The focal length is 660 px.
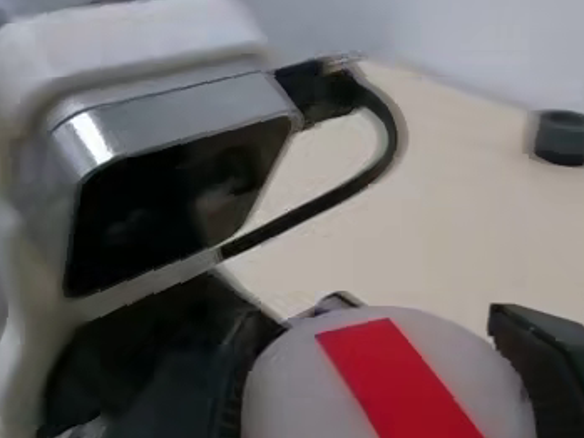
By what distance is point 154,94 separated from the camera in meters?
0.108

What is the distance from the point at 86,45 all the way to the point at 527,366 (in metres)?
0.082

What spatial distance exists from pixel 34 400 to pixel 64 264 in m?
0.062

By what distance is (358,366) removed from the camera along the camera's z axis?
0.276 feet

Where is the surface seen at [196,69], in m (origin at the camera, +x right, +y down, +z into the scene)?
(-0.016, -0.025, 0.114)

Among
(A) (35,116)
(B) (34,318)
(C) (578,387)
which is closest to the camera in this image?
(C) (578,387)

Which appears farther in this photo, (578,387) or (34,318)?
(34,318)

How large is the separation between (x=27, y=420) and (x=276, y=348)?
10.4 cm

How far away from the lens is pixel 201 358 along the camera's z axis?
0.257 feet

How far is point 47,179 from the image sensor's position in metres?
0.106

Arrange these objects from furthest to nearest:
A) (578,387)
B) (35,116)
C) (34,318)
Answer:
(34,318)
(35,116)
(578,387)

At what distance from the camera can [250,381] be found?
85mm

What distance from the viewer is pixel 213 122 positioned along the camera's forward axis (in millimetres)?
109

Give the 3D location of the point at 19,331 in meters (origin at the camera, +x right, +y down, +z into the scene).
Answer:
(-0.062, 0.026, 0.150)

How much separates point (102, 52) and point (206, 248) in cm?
5.2

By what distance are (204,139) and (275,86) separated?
0.065 feet

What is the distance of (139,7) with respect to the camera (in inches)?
4.59

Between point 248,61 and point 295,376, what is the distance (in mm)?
61

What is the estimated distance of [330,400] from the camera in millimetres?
80

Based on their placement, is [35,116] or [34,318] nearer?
[35,116]

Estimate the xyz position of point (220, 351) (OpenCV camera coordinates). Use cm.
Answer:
(-0.9, 1.6, 7.9)

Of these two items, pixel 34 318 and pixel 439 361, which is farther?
pixel 34 318

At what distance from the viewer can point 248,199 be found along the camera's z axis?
5.31 inches
